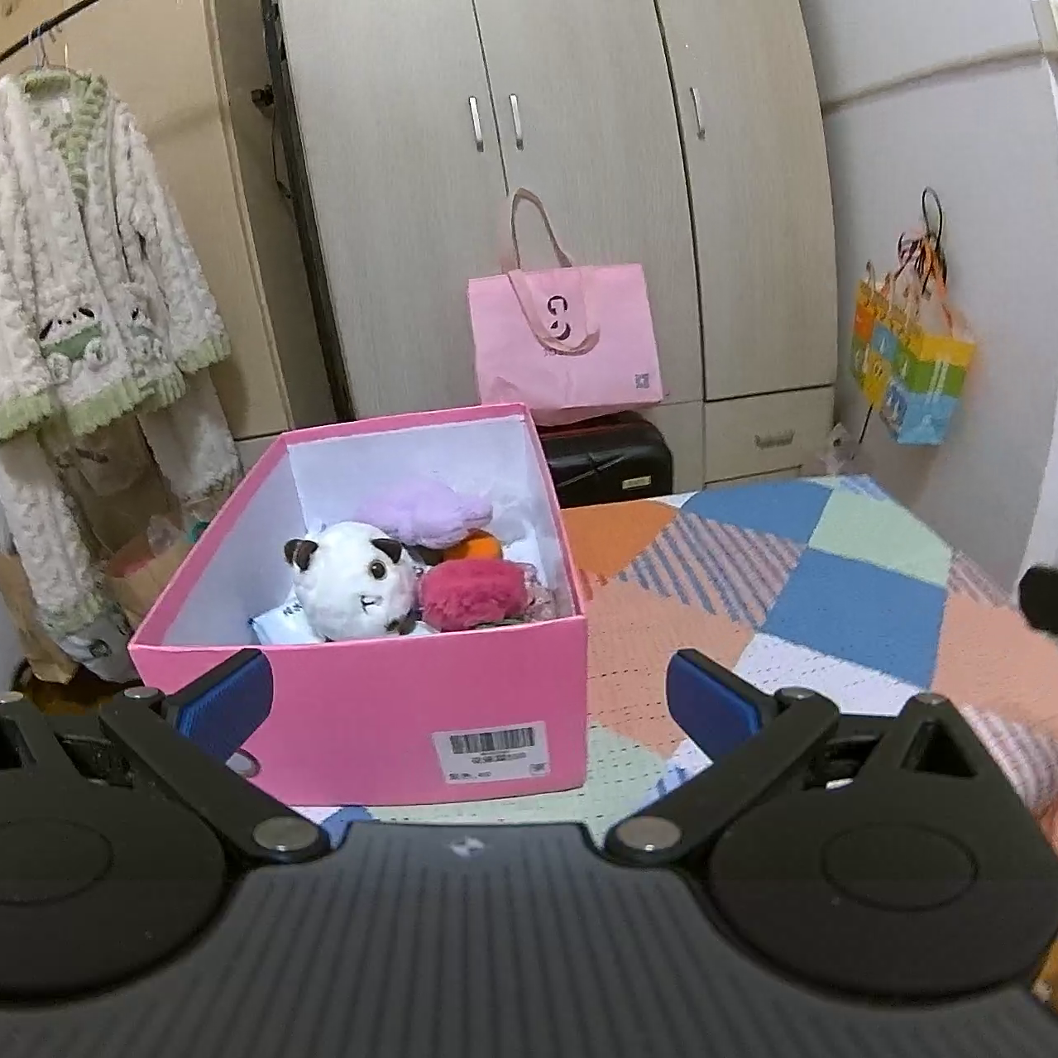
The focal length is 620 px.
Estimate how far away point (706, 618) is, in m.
0.384
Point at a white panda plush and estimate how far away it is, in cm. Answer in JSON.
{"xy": [352, 592], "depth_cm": 32.6}
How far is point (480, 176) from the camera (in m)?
1.003
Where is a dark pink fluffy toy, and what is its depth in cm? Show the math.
Location: (468, 592)
Edge pixels: (418, 600), (529, 585)
Apparent span = sqrt((529 - 418)^2 + (600 - 585)^2) = 112 px
Physical span: about 6.3 cm
Depth = focal length * physical span / apparent span = 620 * 6.3 / 112 = 34.9 cm
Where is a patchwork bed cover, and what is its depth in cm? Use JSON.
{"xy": [827, 579], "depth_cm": 39.3}
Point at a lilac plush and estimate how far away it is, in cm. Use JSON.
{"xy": [423, 509], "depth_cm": 40.7}
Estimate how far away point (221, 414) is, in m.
1.267
